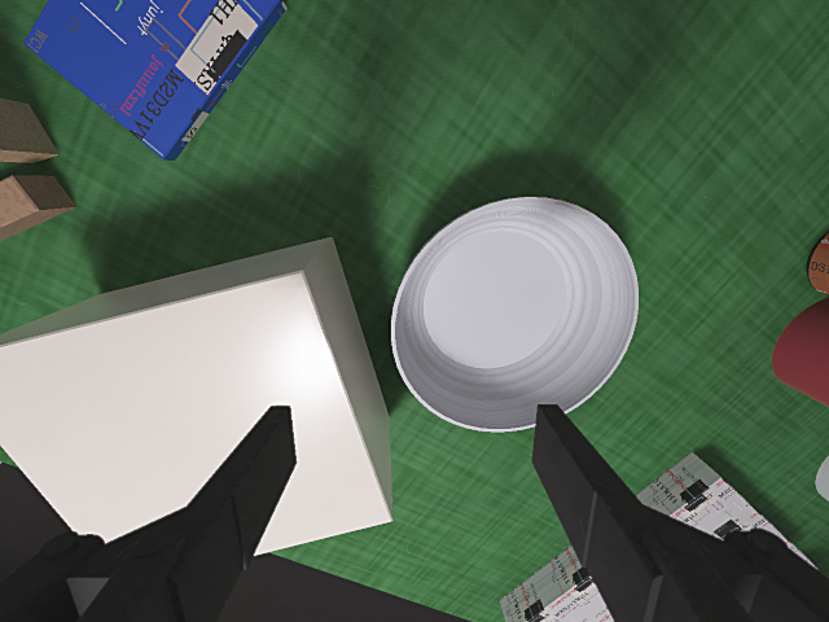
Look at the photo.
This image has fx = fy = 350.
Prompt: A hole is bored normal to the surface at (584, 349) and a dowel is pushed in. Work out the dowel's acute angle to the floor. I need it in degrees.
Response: 28

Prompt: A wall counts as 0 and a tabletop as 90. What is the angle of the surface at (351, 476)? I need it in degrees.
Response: 90

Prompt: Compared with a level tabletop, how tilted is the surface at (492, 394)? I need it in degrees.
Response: 58

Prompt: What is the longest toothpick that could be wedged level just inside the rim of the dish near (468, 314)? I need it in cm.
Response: 13.5

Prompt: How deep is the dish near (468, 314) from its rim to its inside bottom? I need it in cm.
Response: 4.0

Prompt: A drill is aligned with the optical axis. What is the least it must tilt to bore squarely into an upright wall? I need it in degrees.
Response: 69

